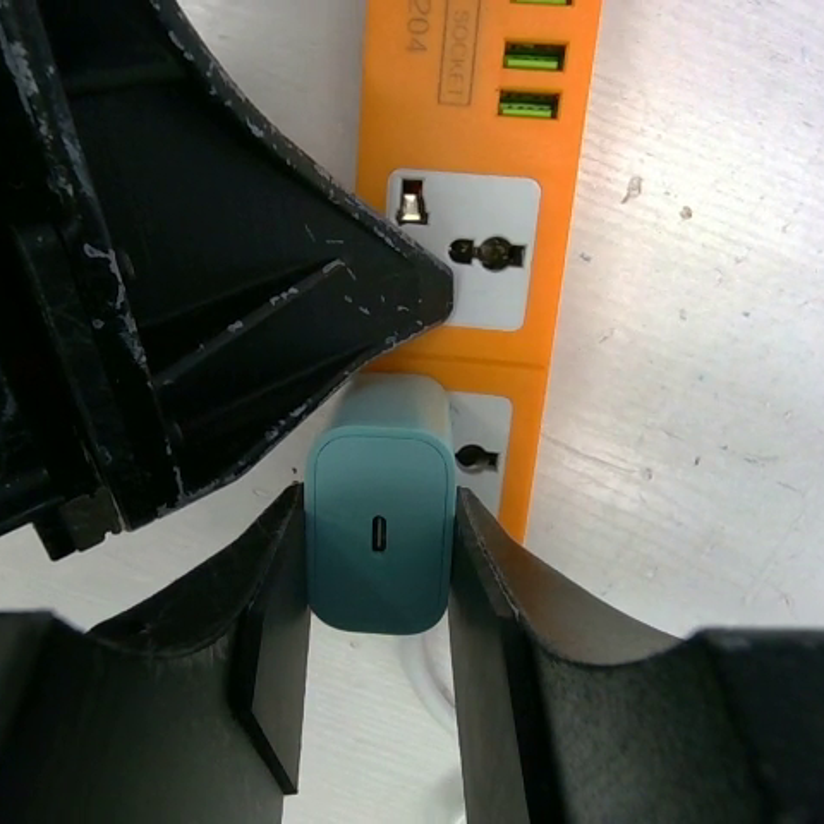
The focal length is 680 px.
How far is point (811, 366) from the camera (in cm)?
18.1
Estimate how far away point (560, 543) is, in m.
0.203
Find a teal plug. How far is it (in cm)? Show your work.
Pixel: (381, 472)
Opposite edges: (306, 504), (454, 504)
Size in the image = 454 - 306 = 148 px
Real size ~ 2.7 cm
Distance = focal length * real size / size in the image = 680 * 2.7 / 148 = 12.4 cm
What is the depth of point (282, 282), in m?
0.117
